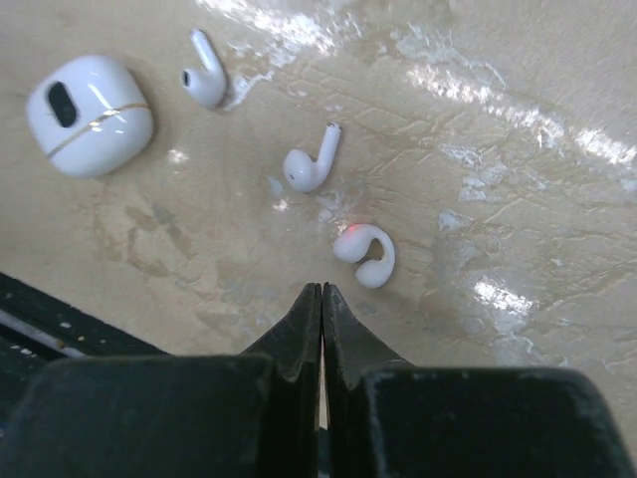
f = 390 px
[request] Estimate the real-world distance between the table at (518, 199) and the stemmed bud at (310, 165).
[reply] 85 mm
[request] For a 100 mm opening, is the closed white case at (91, 114) narrow enough?
[reply] yes
[request] Now find how far the hook-shaped bud at (374, 274) is from the closed white case at (91, 114).
[reply] 137 mm
